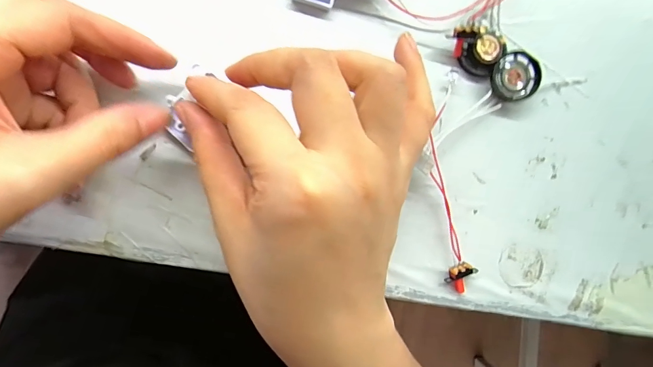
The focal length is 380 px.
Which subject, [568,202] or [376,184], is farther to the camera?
[568,202]

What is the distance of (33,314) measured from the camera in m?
0.367

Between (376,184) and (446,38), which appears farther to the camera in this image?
(446,38)

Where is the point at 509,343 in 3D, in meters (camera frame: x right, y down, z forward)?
(0.437, 0.382, 0.895)

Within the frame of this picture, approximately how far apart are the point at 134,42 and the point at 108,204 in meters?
0.079

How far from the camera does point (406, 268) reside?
200mm

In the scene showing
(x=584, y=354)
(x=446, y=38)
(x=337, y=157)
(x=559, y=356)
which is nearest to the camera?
(x=337, y=157)

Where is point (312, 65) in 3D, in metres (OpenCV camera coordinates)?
(-0.005, -0.042, 0.133)

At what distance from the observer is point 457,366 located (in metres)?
1.008

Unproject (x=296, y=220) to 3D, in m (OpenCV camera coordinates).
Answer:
(-0.010, 0.012, 0.121)

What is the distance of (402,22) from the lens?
0.659 feet

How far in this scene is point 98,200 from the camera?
186mm

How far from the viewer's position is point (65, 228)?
0.601ft

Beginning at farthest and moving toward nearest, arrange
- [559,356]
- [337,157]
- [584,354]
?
1. [559,356]
2. [584,354]
3. [337,157]

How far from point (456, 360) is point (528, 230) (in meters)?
0.952

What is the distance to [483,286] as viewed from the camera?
0.661 feet

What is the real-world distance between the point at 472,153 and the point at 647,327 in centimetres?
13.8

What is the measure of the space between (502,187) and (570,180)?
39mm

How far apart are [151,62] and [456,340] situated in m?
1.055

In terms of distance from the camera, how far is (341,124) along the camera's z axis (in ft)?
0.435

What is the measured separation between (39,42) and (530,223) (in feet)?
0.781

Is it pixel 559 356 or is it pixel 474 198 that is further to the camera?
pixel 559 356

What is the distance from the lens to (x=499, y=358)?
92.5 centimetres
